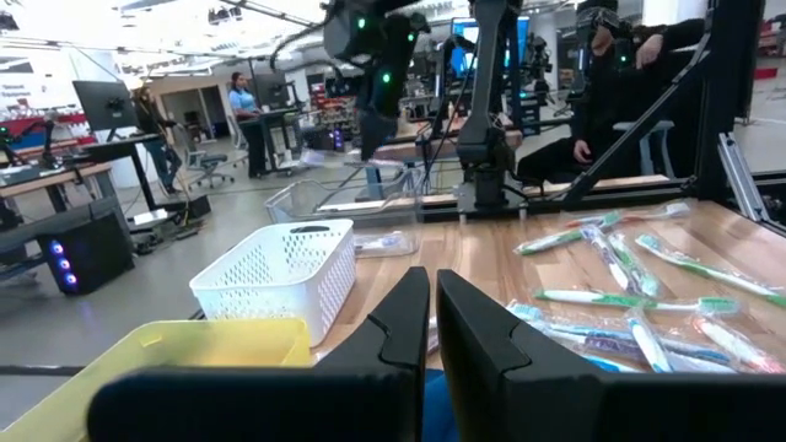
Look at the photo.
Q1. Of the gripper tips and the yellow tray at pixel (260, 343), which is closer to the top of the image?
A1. The gripper tips are nearer the top of the image than the yellow tray at pixel (260, 343).

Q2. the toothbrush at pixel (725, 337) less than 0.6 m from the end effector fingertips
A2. Yep.

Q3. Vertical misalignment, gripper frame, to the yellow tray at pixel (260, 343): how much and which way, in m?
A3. Roughly 0.188 m down.

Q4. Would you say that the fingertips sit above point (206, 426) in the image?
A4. Yep.

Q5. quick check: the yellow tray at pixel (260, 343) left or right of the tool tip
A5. Left, that's it.

